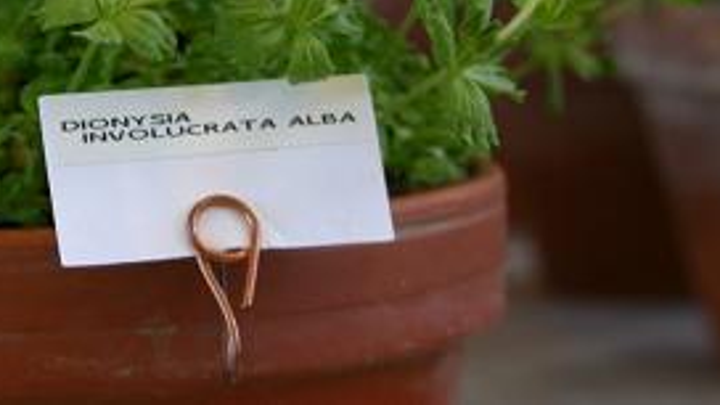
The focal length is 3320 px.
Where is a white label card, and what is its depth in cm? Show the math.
Location: (213, 154)
Edges: (48, 176), (379, 160)
Apparent size = √((379 - 48)² + (176 - 160)²) = 331 px
Actual size ≈ 5.7 cm
Distance from the camera = focal length · actual size / apparent size = 3320 · 5.7 / 331 = 57.2 cm
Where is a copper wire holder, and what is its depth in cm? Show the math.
Location: (221, 263)
Edges: (221, 194), (234, 379)
Apparent size = √((234 - 221)² + (379 - 194)²) = 185 px
Actual size ≈ 3.1 cm
Distance from the camera = focal length · actual size / apparent size = 3320 · 3.1 / 185 = 55.6 cm
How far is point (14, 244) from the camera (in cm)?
57.0
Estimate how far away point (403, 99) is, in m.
0.60
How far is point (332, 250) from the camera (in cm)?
58.0
